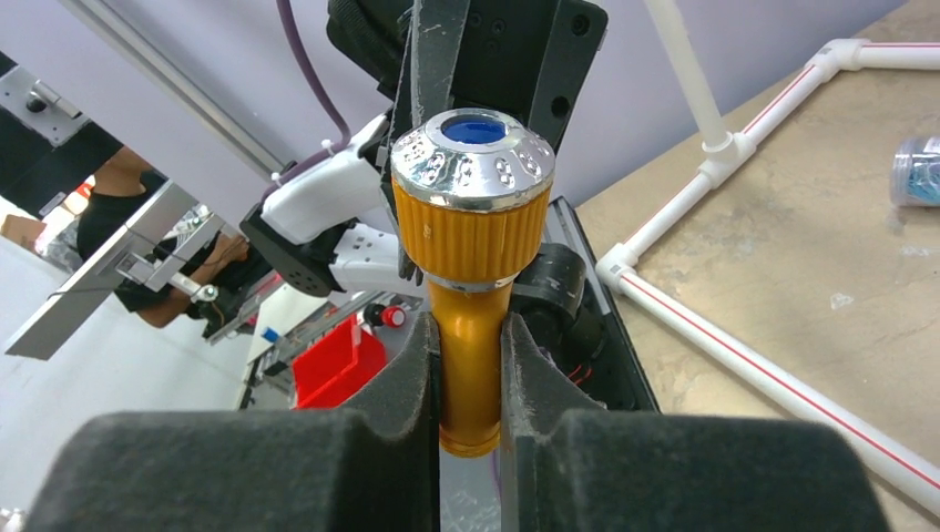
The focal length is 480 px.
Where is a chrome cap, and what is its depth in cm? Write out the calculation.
Location: (471, 161)
Edges: (391, 160), (553, 160)
Size in pixels = 553 - 391 = 162 px
Actual size ~ 3.6 cm
Depth = focal length * actual size / size in pixels = 480 * 3.6 / 162 = 10.7 cm
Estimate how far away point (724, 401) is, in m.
0.419
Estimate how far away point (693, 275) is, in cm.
52.2
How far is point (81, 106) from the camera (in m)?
0.702
